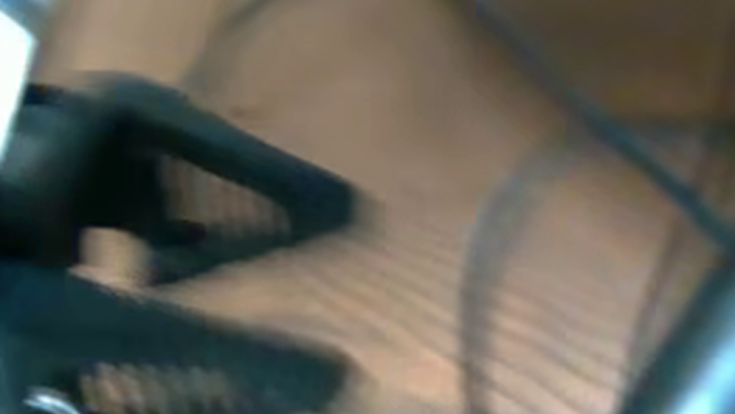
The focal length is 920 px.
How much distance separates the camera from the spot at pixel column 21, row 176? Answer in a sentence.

From the lens, the spot at pixel column 21, row 176 is about 218 millimetres away.

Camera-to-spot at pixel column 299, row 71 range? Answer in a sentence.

The camera's distance to the spot at pixel column 299, row 71 comes out to 471 millimetres.

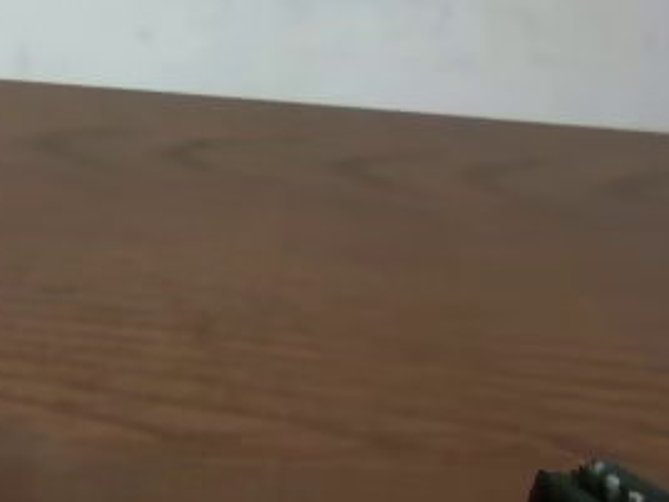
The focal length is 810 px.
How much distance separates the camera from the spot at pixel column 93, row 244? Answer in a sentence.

From the lens, the spot at pixel column 93, row 244 is about 416 millimetres away.

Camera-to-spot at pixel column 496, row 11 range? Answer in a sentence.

The camera's distance to the spot at pixel column 496, row 11 comes out to 626 millimetres.

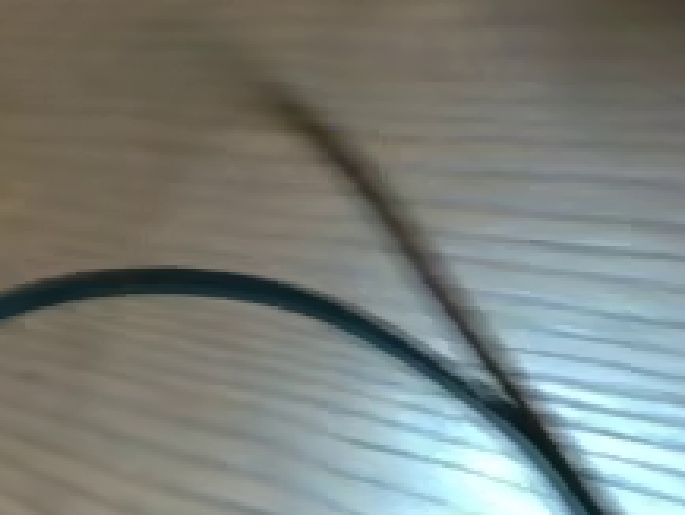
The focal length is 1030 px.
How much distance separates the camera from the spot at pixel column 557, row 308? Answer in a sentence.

From the lens, the spot at pixel column 557, row 308 is about 179 millimetres away.

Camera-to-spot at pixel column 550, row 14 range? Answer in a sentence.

The camera's distance to the spot at pixel column 550, row 14 comes out to 173 millimetres.

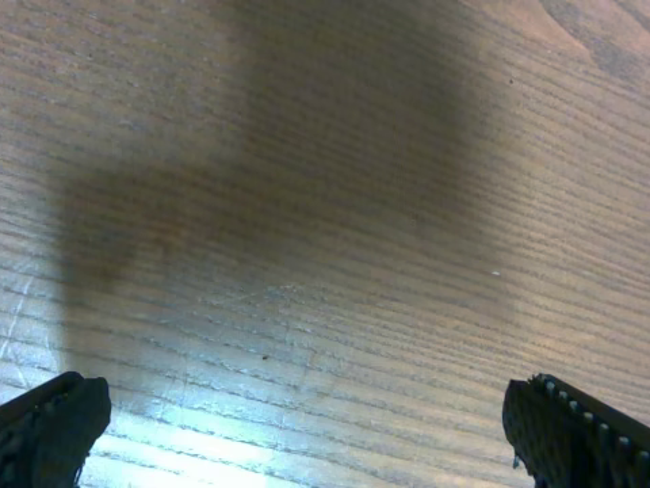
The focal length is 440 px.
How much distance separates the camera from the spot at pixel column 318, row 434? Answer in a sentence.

From the lens, the spot at pixel column 318, row 434 is about 148 millimetres away.

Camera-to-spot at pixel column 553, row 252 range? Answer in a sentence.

The camera's distance to the spot at pixel column 553, row 252 comes out to 166 millimetres.

